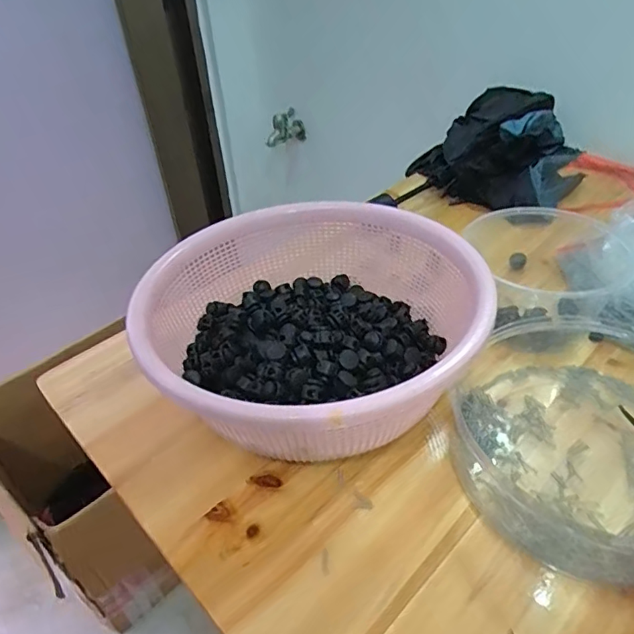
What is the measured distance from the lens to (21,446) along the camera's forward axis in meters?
1.224

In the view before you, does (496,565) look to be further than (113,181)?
No

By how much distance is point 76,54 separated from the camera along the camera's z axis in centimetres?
32.0

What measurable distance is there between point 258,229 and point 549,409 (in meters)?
0.309

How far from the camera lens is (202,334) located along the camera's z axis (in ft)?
1.581

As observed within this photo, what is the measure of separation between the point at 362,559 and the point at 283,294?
26.2 centimetres

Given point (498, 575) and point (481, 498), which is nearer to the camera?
point (498, 575)

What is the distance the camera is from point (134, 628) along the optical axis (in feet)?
3.447

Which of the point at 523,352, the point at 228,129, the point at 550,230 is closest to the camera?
the point at 523,352

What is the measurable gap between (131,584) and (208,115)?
1.425 m

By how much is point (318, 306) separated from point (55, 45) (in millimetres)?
289

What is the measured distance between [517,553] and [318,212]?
335 millimetres

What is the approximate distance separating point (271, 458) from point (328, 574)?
0.099 meters

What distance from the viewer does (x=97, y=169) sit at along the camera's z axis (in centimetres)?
60.7

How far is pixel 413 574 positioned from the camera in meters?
0.329

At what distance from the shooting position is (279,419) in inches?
12.20

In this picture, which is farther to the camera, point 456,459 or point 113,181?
point 113,181

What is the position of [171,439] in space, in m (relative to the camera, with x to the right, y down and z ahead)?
(-0.121, 0.102, 0.427)

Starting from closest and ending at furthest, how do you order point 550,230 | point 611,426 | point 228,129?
point 611,426 < point 550,230 < point 228,129

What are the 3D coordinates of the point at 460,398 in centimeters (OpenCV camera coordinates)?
(12.1, 6.9, 43.4)

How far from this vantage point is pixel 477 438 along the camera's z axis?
401 millimetres

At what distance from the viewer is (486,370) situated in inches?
18.22

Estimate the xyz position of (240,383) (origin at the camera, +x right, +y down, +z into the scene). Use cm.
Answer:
(-6.0, 5.3, 40.7)
